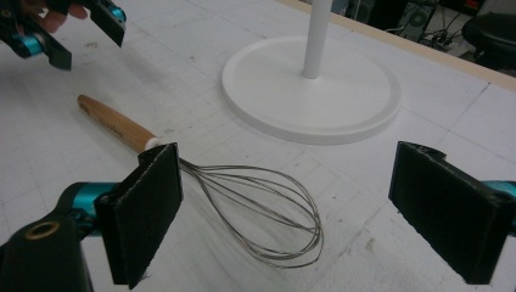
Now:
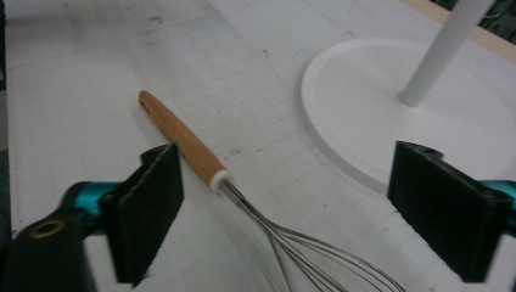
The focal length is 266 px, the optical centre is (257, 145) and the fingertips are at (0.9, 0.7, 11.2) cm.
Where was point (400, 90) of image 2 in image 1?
[302, 69]
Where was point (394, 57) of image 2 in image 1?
[297, 49]
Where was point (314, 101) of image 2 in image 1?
[233, 85]
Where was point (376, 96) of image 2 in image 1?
[284, 76]
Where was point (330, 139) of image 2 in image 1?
[248, 108]
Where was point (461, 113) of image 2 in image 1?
[350, 80]
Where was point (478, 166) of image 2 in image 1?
[363, 113]
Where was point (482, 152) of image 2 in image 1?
[366, 103]
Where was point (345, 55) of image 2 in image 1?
[257, 51]
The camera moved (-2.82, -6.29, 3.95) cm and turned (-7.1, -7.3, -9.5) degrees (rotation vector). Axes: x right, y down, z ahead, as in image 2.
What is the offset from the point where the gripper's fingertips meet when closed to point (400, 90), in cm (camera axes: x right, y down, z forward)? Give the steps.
In image 1: (302, 69)
Lens distortion: small
Without the rotation = (302, 69) rotated by (7.1, 7.3, 9.5) degrees = (356, 41)
Disparity in y = 41 - 90 = -49 px
Pixels from centre = 41 - 145 = -104 px
Depth = (focal length · move down - pixels from centre · move ahead) / disparity = (266 · (-6.29) - (-104) · 3.95) / (-49) = (-1673.14 - (-410.8)) / (-49) = -1262.34 / (-49) = 25.8 cm
Right of the camera ≈ 14.1 cm
Down from the camera ≈ -5.4 cm
Offset = (right, down, depth) - fingertips = (14.1, -5.4, 25.8) - (0.9, 0.7, 11.2) = (13.2, -6.1, 14.6) cm
Between the fingers? no
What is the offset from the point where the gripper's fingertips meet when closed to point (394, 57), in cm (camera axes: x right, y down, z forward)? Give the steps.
In image 1: (297, 49)
Lens distortion: small
Without the rotation = (297, 49) rotated by (7.1, 7.3, 9.5) degrees = (355, 18)
Disparity in x = 355 - 394 = -39 px
Pixels from centre = 355 - 257 = 98 px
Depth = (focal length · move right - pixels from centre · move ahead) / disparity = (266 · (-2.82) - 98 · 3.95) / (-39) = (-750.12 - 387.1) / (-39) = -1137.22 / (-39) = 29.2 cm
Right of the camera ≈ 15.2 cm
Down from the camera ≈ -9.8 cm
Offset = (right, down, depth) - fingertips = (15.2, -9.8, 29.2) - (0.9, 0.7, 11.2) = (14.3, -10.5, 18.0) cm
Between the fingers? no
